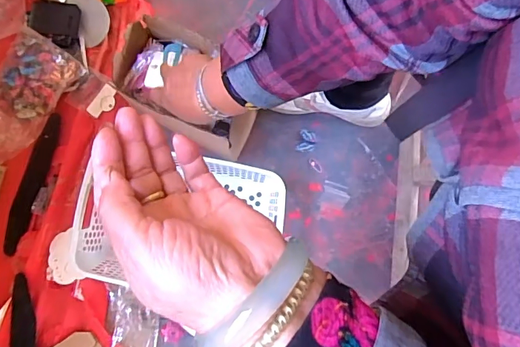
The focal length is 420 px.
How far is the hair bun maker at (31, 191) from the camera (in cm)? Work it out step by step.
Endpoints: (58, 114), (5, 255)
True span: about 25.1 cm
Apparent span = sqrt((58 - 5)^2 + (255 - 114)^2) = 151 px
Depth = focal length * true span / apparent span = 420 * 25.1 / 151 = 69.8 cm
